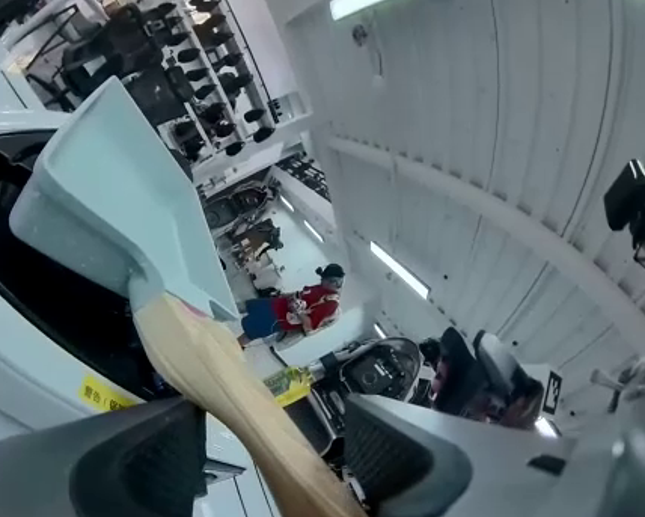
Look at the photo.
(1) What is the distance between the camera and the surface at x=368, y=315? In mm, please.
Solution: 4991 millimetres.
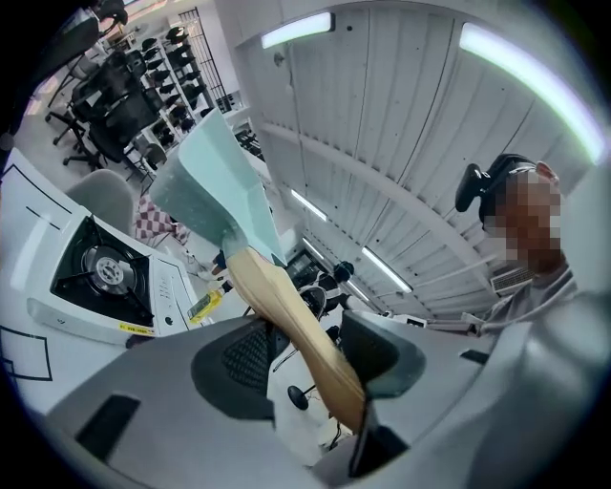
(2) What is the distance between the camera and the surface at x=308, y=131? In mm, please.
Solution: 2200 millimetres.
